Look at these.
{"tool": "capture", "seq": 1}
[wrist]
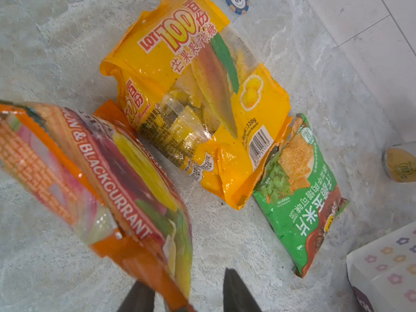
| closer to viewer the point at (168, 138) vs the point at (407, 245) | the point at (168, 138) |
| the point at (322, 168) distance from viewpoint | 11.5 inches |
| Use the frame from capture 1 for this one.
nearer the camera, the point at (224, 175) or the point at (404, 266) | the point at (224, 175) |
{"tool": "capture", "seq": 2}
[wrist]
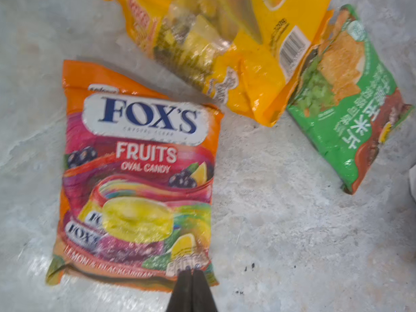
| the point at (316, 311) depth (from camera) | 10.2 inches |
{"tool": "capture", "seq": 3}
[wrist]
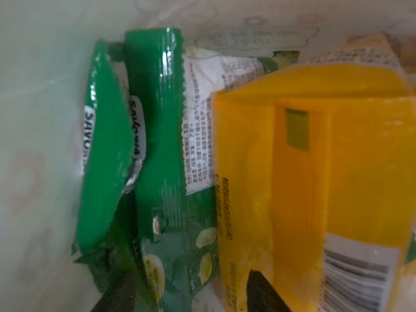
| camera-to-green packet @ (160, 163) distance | 3.7 inches |
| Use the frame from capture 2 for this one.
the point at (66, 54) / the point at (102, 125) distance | 2.9 inches |
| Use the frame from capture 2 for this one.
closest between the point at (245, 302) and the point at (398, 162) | the point at (245, 302) |
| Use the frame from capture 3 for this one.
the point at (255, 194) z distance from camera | 4.0 inches |
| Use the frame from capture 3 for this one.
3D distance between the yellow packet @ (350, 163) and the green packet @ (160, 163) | 2.7 inches |
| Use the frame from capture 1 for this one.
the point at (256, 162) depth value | 9.3 inches |
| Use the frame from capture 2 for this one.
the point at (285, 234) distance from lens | 9.8 inches |
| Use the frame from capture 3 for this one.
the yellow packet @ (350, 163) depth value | 3.1 inches |
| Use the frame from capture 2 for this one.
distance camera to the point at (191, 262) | 7.3 inches |
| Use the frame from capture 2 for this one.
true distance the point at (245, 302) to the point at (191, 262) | 3.4 inches |
